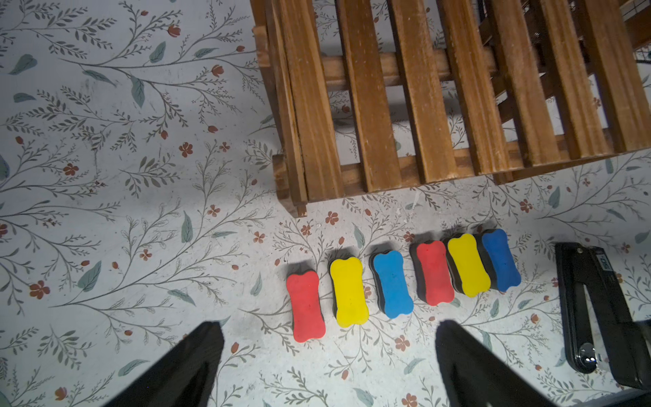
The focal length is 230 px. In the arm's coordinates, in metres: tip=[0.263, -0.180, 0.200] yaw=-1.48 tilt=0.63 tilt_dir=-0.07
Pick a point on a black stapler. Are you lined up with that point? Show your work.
Black stapler: at (584, 266)
Spot straight below the gripper: (308, 274)
Gap right in the image ≈ 0.347 m
Gap up in the image ≈ 0.004 m
Image right, in the arm's axes = (cos(yaw), sin(yaw)) = (cos(-1.48), sin(-1.48)) = (0.091, -0.996)
Image up, in the arm's axes = (-sin(yaw), cos(yaw)) = (0.996, 0.091)
Move = gap right × image right + gap up × image up = 0.347 × (0.091, -0.996) + 0.004 × (0.996, 0.091) = (0.036, -0.345) m
Target = tip + move = (0.263, -0.180) + (0.036, -0.345) = (0.299, -0.525) m
Length of the move = √(0.036² + (-0.345)²) = 0.347 m
Lined up (within 0.02 m)? 0.347 ≥ 0.02, so no
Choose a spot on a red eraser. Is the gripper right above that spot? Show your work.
Red eraser: at (301, 283)
Spot straight below the gripper: (308, 274)
Gap right in the image ≈ -0.008 m
Gap up in the image ≈ -0.008 m
Image right, in the arm's axes = (cos(yaw), sin(yaw)) = (cos(-1.48), sin(-1.48)) = (0.091, -0.996)
Image up, in the arm's axes = (-sin(yaw), cos(yaw)) = (0.996, 0.091)
Move = gap right × image right + gap up × image up = -0.008 × (0.091, -0.996) + (-0.008) × (0.996, 0.091) = (-0.009, 0.007) m
Target = tip + move = (0.263, -0.180) + (-0.009, 0.007) = (0.254, -0.173) m
Length of the move = √((-0.009)² + 0.007²) = 0.011 m
Lined up (within 0.02 m)? 0.011 < 0.02, so yes
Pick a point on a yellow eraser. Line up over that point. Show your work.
Yellow eraser: at (351, 310)
Spot straight below the gripper: (308, 274)
Gap right in the image ≈ 0.049 m
Gap up in the image ≈ -0.038 m
Image right, in the arm's axes = (cos(yaw), sin(yaw)) = (cos(-1.48), sin(-1.48)) = (0.091, -0.996)
Image up, in the arm's axes = (-sin(yaw), cos(yaw)) = (0.996, 0.091)
Move = gap right × image right + gap up × image up = 0.049 × (0.091, -0.996) + (-0.038) × (0.996, 0.091) = (-0.033, -0.052) m
Target = tip + move = (0.263, -0.180) + (-0.033, -0.052) = (0.230, -0.232) m
Length of the move = √((-0.033)² + (-0.052)²) = 0.062 m
Lined up already (within 0.02 m)? 0.062 ≥ 0.02, so no
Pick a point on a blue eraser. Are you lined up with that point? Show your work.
Blue eraser: at (396, 303)
Spot straight below the gripper: (308, 274)
Gap right in the image ≈ 0.102 m
Gap up in the image ≈ -0.032 m
Image right, in the arm's axes = (cos(yaw), sin(yaw)) = (cos(-1.48), sin(-1.48)) = (0.091, -0.996)
Image up, in the arm's axes = (-sin(yaw), cos(yaw)) = (0.996, 0.091)
Move = gap right × image right + gap up × image up = 0.102 × (0.091, -0.996) + (-0.032) × (0.996, 0.091) = (-0.023, -0.105) m
Target = tip + move = (0.263, -0.180) + (-0.023, -0.105) = (0.240, -0.285) m
Length of the move = √((-0.023)² + (-0.105)²) = 0.107 m
Lined up (within 0.02 m)? 0.107 ≥ 0.02, so no
